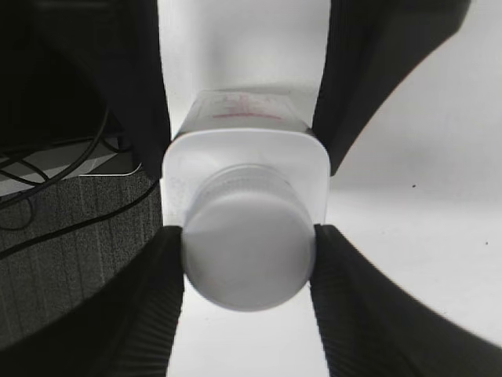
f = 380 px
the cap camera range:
11.1 centimeters
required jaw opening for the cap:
3.8 centimeters
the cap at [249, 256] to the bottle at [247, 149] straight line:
3.5 centimeters
